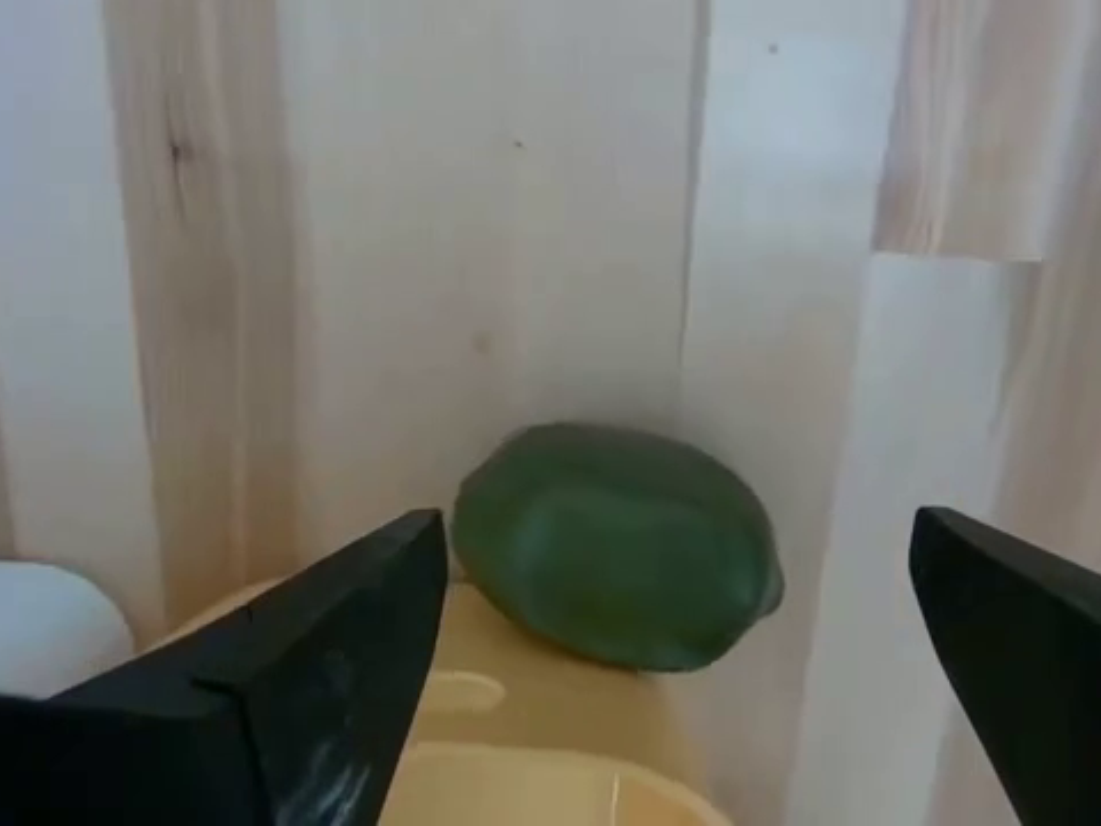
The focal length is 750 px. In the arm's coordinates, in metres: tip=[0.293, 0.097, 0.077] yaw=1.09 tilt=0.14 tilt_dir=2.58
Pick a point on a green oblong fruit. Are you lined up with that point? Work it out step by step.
Green oblong fruit: pixel (613, 538)
Going straight down, the gripper lands at: (654, 441)
Error right in the image ≈ -0.009 m
Error up in the image ≈ -0.015 m
Image right, in the arm's axes = (cos(yaw), sin(yaw)) = (cos(1.09), sin(1.09)) = (0.462, 0.887)
Image up, in the arm's axes = (-sin(yaw), cos(yaw)) = (-0.887, 0.462)
Move = error right × image right + error up × image up = -0.009 × (0.462, 0.887) + (-0.015) × (-0.887, 0.462) = (0.009, -0.015) m
New position = tip + move = (0.293, 0.097) + (0.009, -0.015) = (0.302, 0.082) m
Distance to move = √(0.009² + (-0.015)²) = 0.017 m
Lined up (within 0.02 m)? 0.017 < 0.02, so yes
